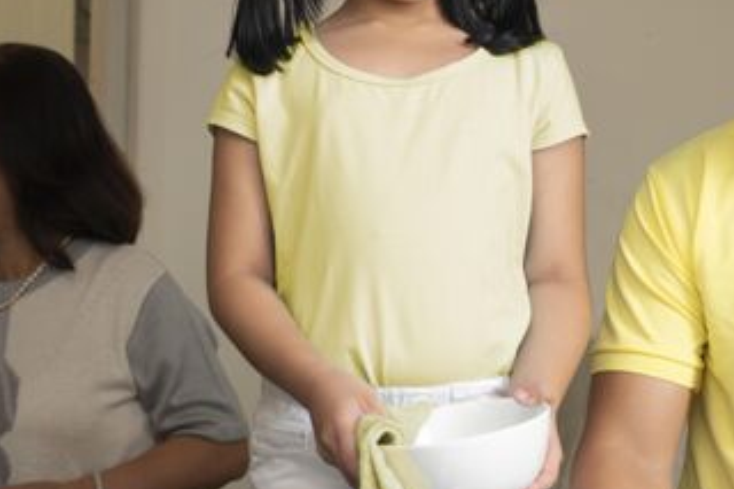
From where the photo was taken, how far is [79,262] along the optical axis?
216cm

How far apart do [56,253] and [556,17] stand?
188 cm

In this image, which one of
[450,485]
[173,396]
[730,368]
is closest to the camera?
[450,485]

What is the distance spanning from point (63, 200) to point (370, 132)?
703mm

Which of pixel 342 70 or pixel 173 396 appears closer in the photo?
pixel 342 70

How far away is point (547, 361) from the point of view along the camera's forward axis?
1569 millimetres

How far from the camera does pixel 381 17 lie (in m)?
1.64

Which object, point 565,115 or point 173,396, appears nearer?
point 565,115

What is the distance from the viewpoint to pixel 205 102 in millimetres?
3757

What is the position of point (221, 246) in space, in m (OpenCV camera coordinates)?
(-0.14, 0.00, 1.61)

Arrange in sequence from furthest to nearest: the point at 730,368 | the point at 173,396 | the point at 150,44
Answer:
1. the point at 150,44
2. the point at 173,396
3. the point at 730,368

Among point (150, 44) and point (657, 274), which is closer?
point (657, 274)

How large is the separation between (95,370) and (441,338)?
27.0 inches

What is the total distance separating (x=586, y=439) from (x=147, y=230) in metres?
2.36

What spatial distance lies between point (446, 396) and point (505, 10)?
1.31ft

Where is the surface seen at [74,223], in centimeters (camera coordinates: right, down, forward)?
(-38, -3, 217)

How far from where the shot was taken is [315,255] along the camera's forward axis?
1575 millimetres

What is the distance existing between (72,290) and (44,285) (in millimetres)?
38

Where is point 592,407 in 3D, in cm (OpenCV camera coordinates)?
(20, 15, 150)

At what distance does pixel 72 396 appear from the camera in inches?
82.2

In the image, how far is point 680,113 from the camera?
3728 millimetres

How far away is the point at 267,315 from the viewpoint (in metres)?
1.51

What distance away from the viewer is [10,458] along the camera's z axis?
2.09 metres
